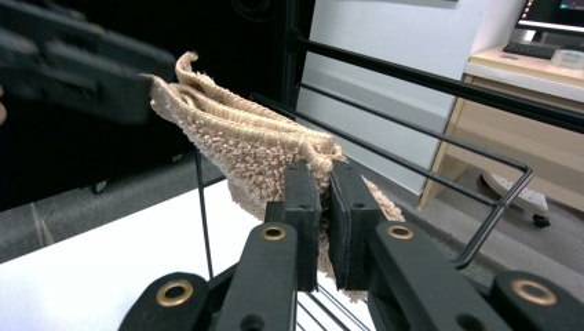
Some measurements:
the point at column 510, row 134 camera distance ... 1126 millimetres
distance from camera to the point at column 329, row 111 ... 1683 millimetres
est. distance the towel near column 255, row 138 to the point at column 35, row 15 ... 135 millimetres
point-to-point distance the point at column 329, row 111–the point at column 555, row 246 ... 1220 millimetres
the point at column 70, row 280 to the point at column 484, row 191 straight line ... 1824 millimetres
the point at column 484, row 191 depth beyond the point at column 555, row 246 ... 304 millimetres
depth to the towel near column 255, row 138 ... 135 millimetres
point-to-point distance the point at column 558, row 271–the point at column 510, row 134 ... 605 millimetres
